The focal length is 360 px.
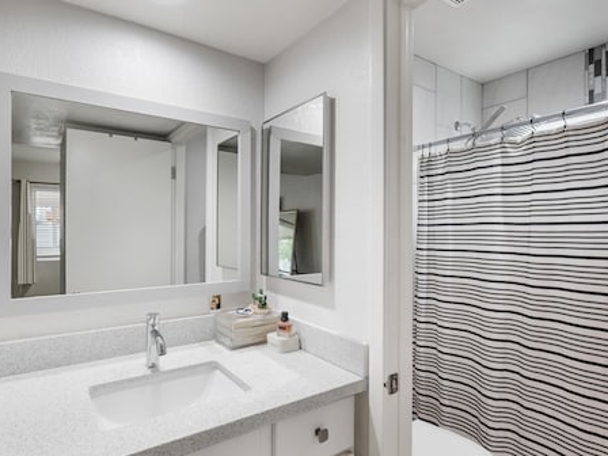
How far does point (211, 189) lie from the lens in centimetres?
157

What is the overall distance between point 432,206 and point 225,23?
154 cm

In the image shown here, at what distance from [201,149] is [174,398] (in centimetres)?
100

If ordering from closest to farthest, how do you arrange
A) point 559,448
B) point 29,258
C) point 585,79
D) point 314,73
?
1. point 29,258
2. point 314,73
3. point 559,448
4. point 585,79

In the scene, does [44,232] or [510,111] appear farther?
[510,111]

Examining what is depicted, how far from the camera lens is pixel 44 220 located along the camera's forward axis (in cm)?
114

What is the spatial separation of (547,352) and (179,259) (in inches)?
68.7

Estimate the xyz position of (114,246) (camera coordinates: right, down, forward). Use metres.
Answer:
(-0.73, 0.07, 1.29)

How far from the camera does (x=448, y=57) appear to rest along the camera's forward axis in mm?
2211

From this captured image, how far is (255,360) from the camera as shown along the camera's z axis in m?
1.31

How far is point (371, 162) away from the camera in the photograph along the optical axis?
47.7 inches

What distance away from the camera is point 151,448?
750 mm

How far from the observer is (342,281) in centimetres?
131

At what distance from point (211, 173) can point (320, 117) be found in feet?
1.78

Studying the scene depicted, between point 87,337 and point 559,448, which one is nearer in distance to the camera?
point 87,337

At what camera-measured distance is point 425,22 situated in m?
1.84

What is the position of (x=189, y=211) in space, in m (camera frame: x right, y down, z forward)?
(-0.50, -0.07, 1.50)

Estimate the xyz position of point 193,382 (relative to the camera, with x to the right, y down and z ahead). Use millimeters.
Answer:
(-405, 557, 1241)

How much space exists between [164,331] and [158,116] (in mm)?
874

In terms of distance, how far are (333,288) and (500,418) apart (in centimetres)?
131

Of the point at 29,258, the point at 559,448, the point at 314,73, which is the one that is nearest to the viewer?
the point at 29,258

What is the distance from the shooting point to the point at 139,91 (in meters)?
1.36
